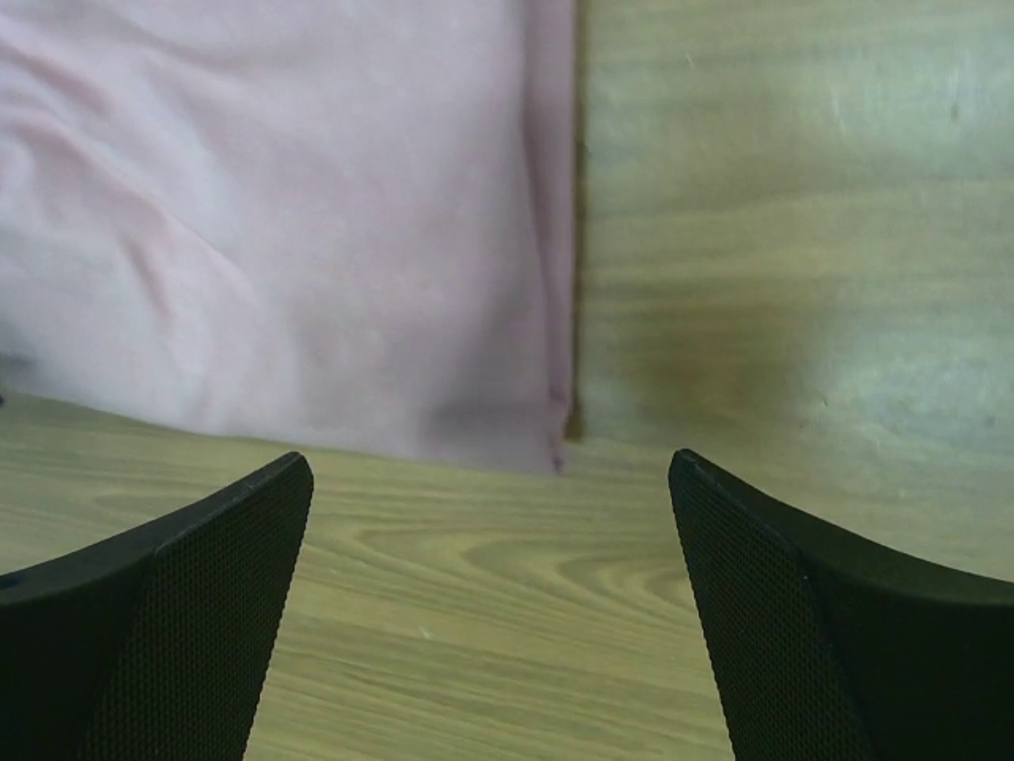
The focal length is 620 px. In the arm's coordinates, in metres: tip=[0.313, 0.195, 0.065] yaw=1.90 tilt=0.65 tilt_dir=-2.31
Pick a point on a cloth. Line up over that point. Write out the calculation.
Cloth: at (287, 217)
Going straight down, the gripper lands at: (535, 411)
Error right in the picture ~ -0.075 m
Error up in the picture ~ 0.055 m
Picture right, in the arm's axes = (cos(yaw), sin(yaw)) = (cos(1.90), sin(1.90)) = (-0.323, 0.946)
Picture up, in the arm's axes = (-sin(yaw), cos(yaw)) = (-0.946, -0.323)
Move = error right * picture right + error up * picture up = -0.075 * (-0.323, 0.946) + 0.055 * (-0.946, -0.323) = (-0.028, -0.089) m
Goal = tip + move = (0.313, 0.195) + (-0.028, -0.089) = (0.285, 0.106) m
Length of the move = sqrt((-0.028)**2 + (-0.089)**2) = 0.093 m
Lined up already (within 0.02 m)? 0.093 >= 0.02, so no
